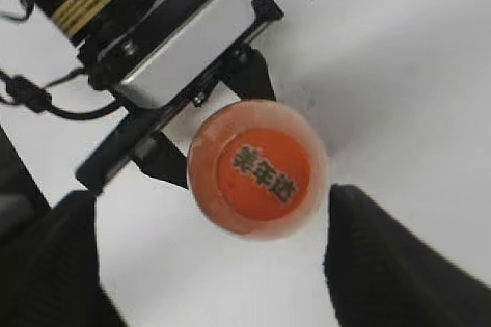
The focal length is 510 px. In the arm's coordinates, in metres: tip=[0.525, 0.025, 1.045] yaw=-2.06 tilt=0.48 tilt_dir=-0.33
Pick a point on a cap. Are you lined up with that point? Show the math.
Cap: pixel (260, 165)
Spot straight below the gripper: (223, 206)
Gap right in the picture ≈ 0.011 m
Gap up in the picture ≈ 0.013 m
Picture right, in the arm's axes = (cos(yaw), sin(yaw)) = (cos(-2.06), sin(-2.06)) = (-0.470, -0.883)
Picture up, in the arm's axes = (-sin(yaw), cos(yaw)) = (0.883, -0.470)
Move = gap right × picture right + gap up × picture up = 0.011 × (-0.470, -0.883) + 0.013 × (0.883, -0.470) = (0.006, -0.016) m
New position = tip + move = (0.525, 0.025) + (0.006, -0.016) = (0.531, 0.009) m
Length of the move = √(0.006² + (-0.016)²) = 0.017 m
Lined up (within 0.02 m)? 0.017 < 0.02, so yes
